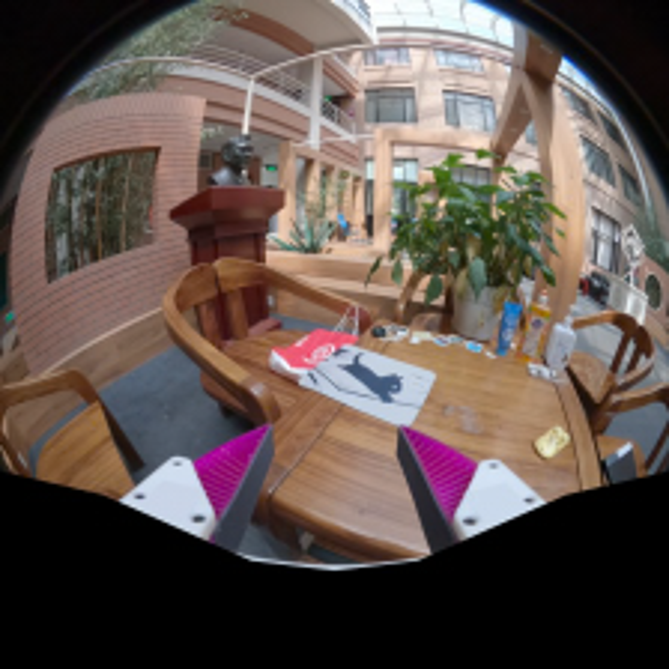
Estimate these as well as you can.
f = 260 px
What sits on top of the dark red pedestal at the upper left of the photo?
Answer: It is a dark bust of a person's head.
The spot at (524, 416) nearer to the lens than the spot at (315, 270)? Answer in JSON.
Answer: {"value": true}
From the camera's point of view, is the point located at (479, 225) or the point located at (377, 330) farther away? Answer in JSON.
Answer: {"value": "point located at (479, 225)"}
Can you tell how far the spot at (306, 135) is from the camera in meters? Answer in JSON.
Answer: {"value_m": 5.105}
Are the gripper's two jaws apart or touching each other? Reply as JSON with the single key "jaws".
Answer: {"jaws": "apart"}
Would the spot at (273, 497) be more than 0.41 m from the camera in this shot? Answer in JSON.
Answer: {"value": false}
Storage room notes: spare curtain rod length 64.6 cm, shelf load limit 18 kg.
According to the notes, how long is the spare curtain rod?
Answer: The spare curtain rod is 64.6 cm long.
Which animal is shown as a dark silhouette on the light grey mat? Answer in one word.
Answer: Cat
